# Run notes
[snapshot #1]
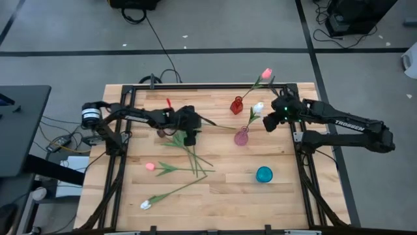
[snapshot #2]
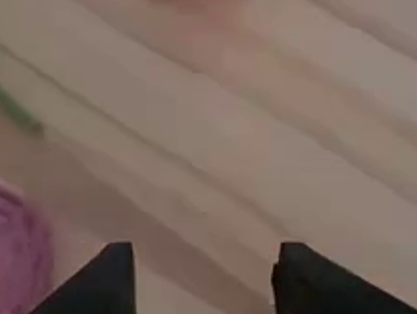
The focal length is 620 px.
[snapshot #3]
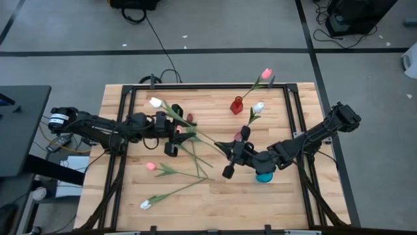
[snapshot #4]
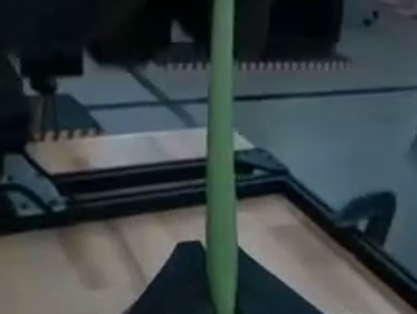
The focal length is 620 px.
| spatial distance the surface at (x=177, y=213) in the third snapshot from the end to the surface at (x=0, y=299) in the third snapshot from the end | 81 millimeters |
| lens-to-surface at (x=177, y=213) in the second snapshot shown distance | 251 millimeters |
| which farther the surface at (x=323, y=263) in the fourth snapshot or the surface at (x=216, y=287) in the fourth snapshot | the surface at (x=323, y=263) in the fourth snapshot |
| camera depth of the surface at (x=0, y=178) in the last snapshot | 588 millimeters |
